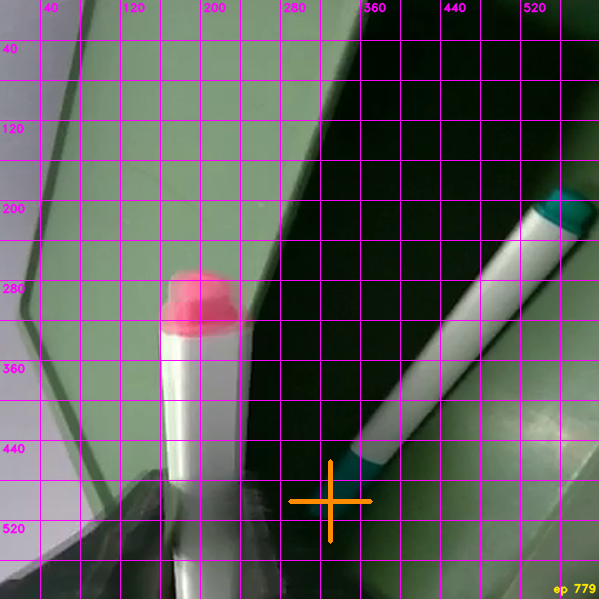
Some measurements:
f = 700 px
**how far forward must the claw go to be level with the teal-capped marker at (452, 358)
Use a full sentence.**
Projected onto the approach axis, the distance from the fingertips to the teal-capped marker at (452, 358) comes to 1.8 inches.

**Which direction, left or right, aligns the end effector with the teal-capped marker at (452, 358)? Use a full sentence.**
For alignment with the teal-capped marker at (452, 358), the direction of travel is right.

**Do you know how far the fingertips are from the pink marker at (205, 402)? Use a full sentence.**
Measured from the fingertips, the pink marker at (205, 402) is 1.3 inches away.

